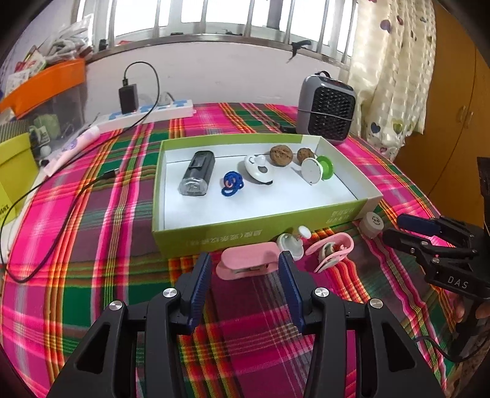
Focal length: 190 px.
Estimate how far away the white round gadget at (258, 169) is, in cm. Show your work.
True size: about 3.1 cm
Opposite edges: (246, 170), (272, 169)
Size in the image = sqrt((272 - 246)^2 + (170 - 169)^2) = 26 px
Depth = focal length * true size / size in the image = 190 * 3.1 / 26 = 22.7 cm
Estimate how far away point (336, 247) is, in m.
0.152
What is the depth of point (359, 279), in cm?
14.2
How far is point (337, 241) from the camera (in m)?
0.154
